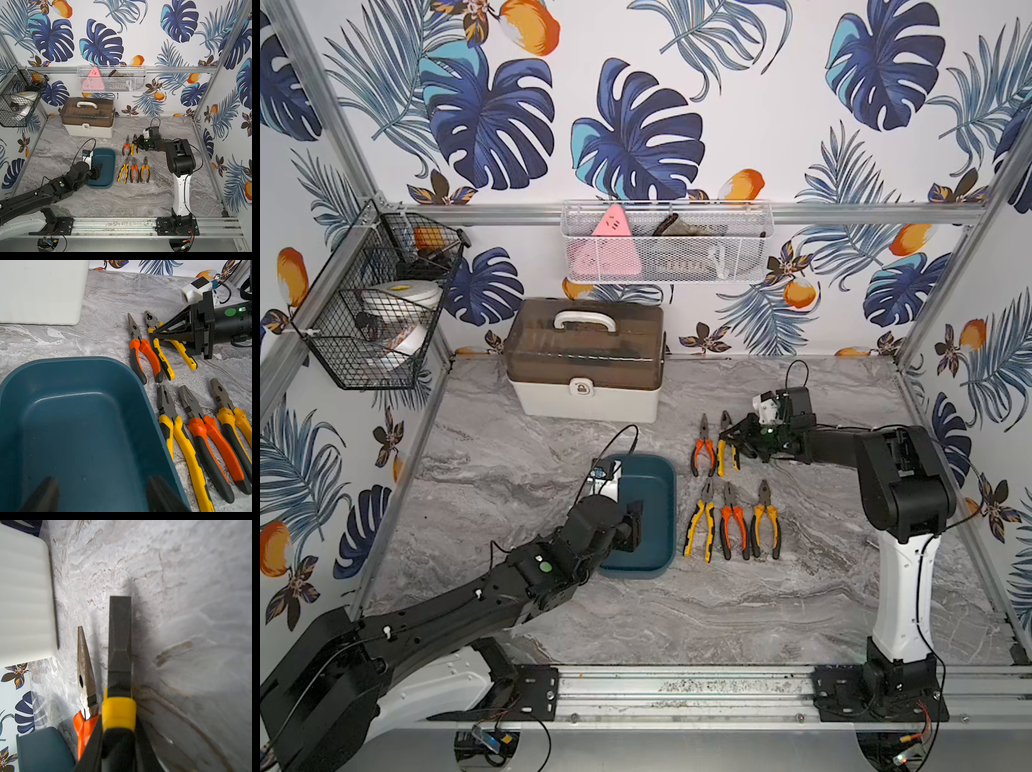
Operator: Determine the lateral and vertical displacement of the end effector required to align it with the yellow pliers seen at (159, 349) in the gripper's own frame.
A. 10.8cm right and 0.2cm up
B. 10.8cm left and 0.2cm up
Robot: A
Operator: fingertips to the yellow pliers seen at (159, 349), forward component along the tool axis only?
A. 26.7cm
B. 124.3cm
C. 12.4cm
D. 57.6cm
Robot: A
